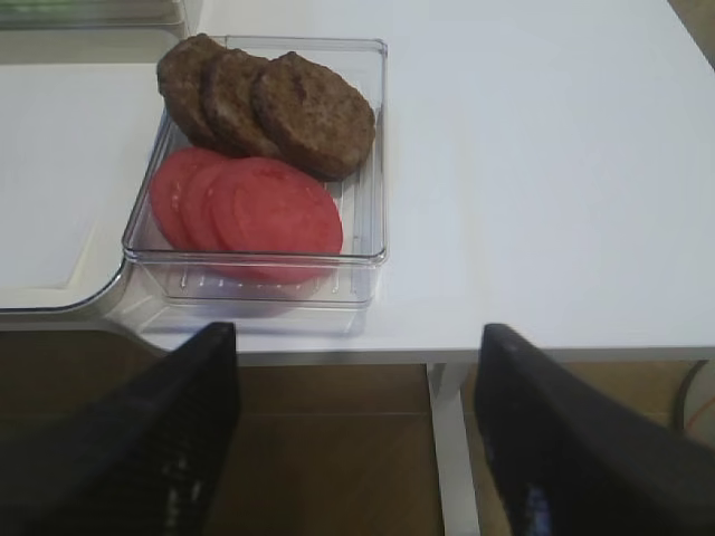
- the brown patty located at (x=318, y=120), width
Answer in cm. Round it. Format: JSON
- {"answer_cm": 8}
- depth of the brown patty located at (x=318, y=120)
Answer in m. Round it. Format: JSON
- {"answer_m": 0.35}
